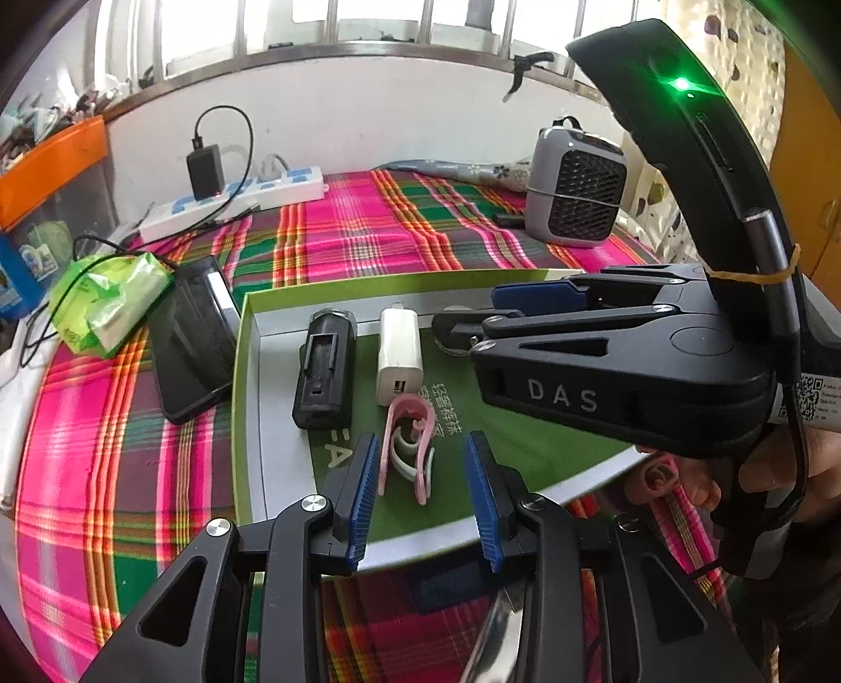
Query: Distance of the pink clip at pixel column 413, row 406 relative to the box at pixel column 281, row 463, in cm?
Result: 6.9
Query: Distance of the white charger at pixel column 398, row 363 relative to the plaid cloth at pixel column 171, row 475, in cm?
Result: 14.2
Query: I need the width of the white charger. Use cm.
Result: 2.0
